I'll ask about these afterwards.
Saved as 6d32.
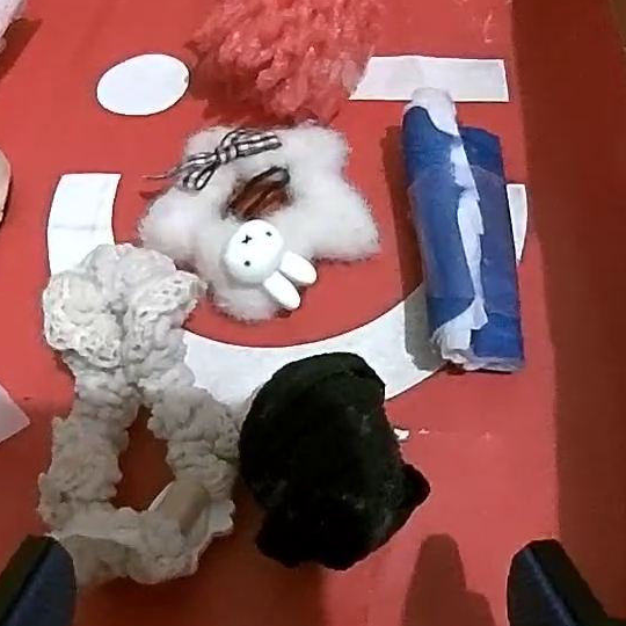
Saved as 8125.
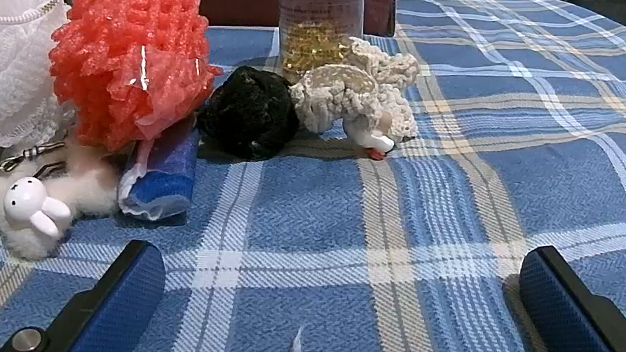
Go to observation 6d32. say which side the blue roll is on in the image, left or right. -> right
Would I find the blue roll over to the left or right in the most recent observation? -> left
